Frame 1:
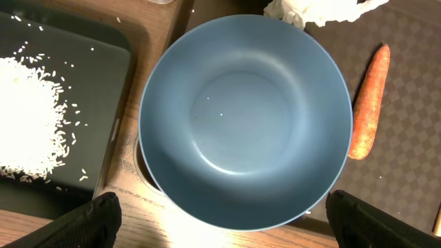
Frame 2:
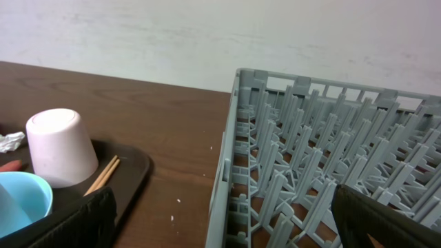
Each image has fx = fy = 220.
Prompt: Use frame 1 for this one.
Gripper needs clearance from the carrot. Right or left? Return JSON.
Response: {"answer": "left"}

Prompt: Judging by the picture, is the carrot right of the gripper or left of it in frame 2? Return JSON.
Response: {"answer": "left"}

